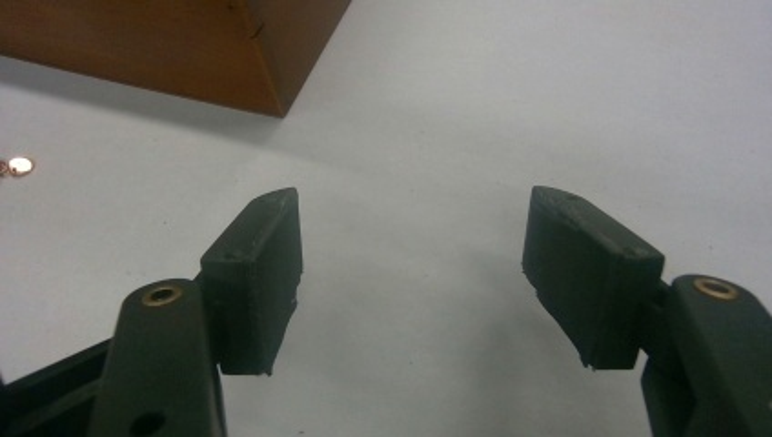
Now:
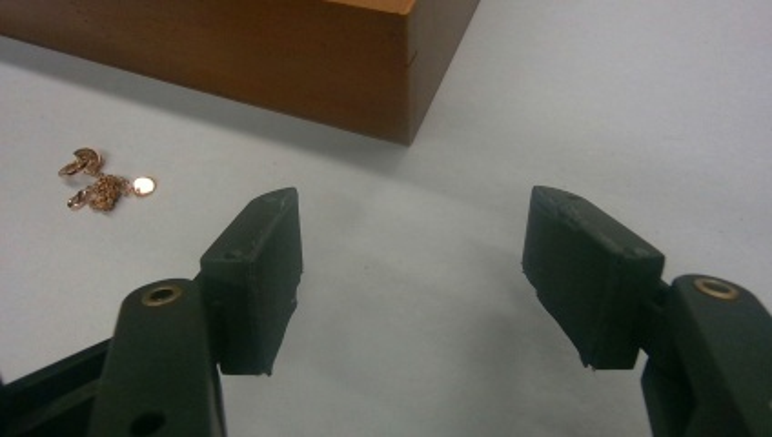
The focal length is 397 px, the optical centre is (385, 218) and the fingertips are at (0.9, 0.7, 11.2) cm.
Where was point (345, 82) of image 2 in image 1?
[207, 57]
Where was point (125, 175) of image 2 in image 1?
[2, 156]
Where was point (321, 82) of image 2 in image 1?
[187, 59]
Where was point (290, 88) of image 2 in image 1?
[162, 66]
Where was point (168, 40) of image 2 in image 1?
[36, 22]
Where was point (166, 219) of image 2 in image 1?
[45, 198]
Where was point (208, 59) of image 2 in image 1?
[80, 40]
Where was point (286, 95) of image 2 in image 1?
[162, 74]
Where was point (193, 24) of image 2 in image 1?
[54, 4]
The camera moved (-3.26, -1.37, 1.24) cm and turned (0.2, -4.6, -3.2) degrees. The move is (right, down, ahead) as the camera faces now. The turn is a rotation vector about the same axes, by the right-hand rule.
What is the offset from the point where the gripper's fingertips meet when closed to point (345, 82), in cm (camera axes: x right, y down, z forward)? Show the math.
In image 1: (207, 57)
Lens distortion: small
With the camera's turn undone = (207, 57) rotated by (-0.2, 4.6, 3.2) degrees = (253, 55)
Shift in x = 253 − 345 = -92 px
Pixels from centre = 253 − 385 = -132 px
Depth = (focal length × move right − pixels from centre × move ahead) / shift = (397 × (-3.26) − (-132) × 1.24) / (-92) = (-1294.22 − (-163.68)) / (-92) = -1130.54 / (-92) = 12.3 cm
Right of the camera = (x − centre x) × depth / focal length = (345 − 385) × 12.3 / 397 = -1.2 cm
Down from the camera = (y − centre y) × depth / focal length = (82 − 218) × 12.3 / 397 = -4.2 cm
Offset = (right, down, depth) − fingertips = (-1.2, -4.2, 12.3) − (0.9, 0.7, 11.2) = (-2.1, -4.9, 1.1) cm
Between the fingers? no
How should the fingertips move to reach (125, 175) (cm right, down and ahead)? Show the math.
In image 1: (2, 156)
Lens distortion: small
With the camera's turn undone = (2, 156) rotated by (-0.2, 4.6, 3.2) degrees = (63, 143)
Shift in x = 63 − 125 = -62 px
Pixels from centre = 63 − 385 = -322 px
Depth = (focal length × move right − pixels from centre × move ahead) / shift = (397 × (-3.26) − (-322) × 1.24) / (-62) = (-1294.22 − (-399.28)) / (-62) = -894.94 / (-62) = 14.4 cm
Right of the camera = (x − centre x) × depth / focal length = (125 − 385) × 14.4 / 397 = -9.4 cm
Down from the camera = (y − centre y) × depth / focal length = (175 − 218) × 14.4 / 397 = -1.6 cm
Offset = (right, down, depth) − fingertips = (-9.4, -1.6, 14.4) − (0.9, 0.7, 11.2) = (-10.3, -2.3, 3.2) cm
Between the fingers? no
